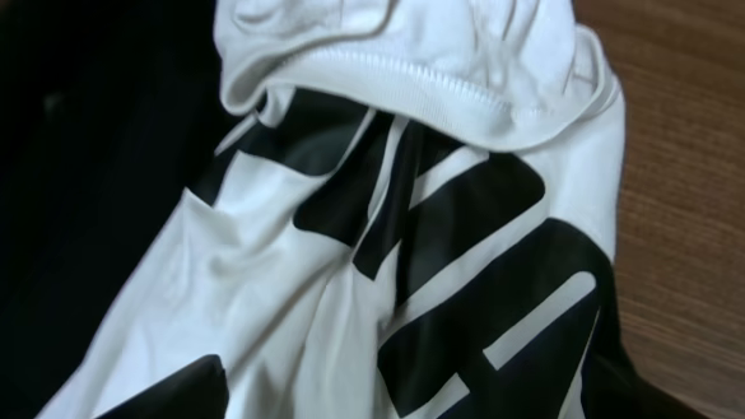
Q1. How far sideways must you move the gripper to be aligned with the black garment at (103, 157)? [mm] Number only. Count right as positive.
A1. -113

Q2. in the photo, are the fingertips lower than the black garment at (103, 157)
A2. yes

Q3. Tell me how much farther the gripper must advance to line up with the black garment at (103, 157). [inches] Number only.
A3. 3.1

